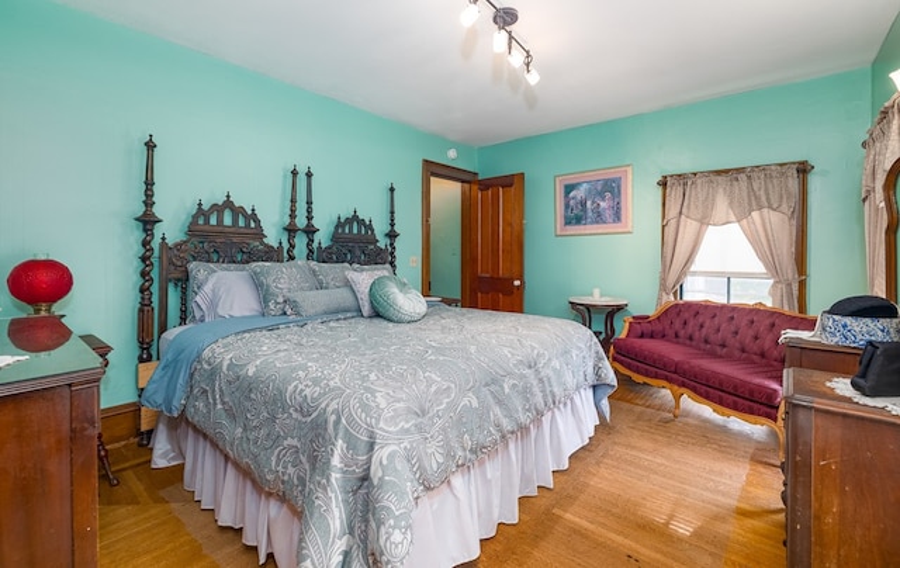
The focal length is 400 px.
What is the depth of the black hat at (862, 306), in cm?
159.1
